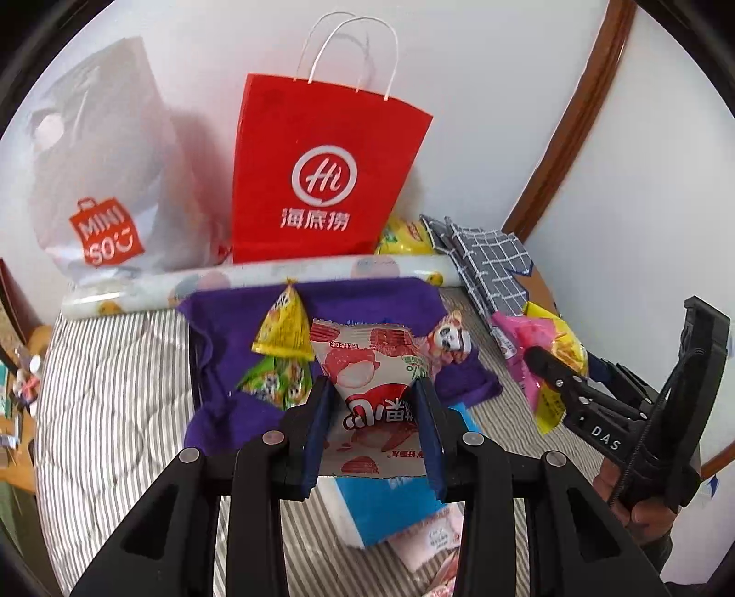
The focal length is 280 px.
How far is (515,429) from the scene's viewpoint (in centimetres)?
33.3

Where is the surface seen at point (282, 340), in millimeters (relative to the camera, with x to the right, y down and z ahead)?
(-98, 31, 296)

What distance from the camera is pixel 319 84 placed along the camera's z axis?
0.741 ft

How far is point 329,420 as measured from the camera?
0.336ft

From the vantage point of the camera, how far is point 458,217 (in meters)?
0.627

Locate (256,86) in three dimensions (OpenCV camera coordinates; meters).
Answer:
(-0.119, -0.230, 0.201)

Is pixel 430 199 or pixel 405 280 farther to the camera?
pixel 430 199

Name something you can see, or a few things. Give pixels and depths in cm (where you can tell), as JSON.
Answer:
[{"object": "striped bed", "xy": [105, 391]}, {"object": "purple-lined bin", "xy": [220, 331], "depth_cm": 29.6}, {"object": "white-and-red lychee packet", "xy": [367, 368], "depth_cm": 11.5}]

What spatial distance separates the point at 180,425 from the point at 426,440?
0.252m

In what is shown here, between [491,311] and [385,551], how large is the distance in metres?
0.383

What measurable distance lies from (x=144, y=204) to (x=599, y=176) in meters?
0.845

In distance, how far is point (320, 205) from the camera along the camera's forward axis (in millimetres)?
353

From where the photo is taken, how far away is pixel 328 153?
0.983 feet

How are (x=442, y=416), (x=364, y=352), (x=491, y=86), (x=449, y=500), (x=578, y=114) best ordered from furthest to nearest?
(x=578, y=114), (x=491, y=86), (x=364, y=352), (x=442, y=416), (x=449, y=500)

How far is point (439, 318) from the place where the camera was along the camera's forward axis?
1.332 ft

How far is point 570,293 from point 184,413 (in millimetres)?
791

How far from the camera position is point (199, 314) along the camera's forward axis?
0.275 m

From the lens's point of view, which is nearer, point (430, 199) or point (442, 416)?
point (442, 416)
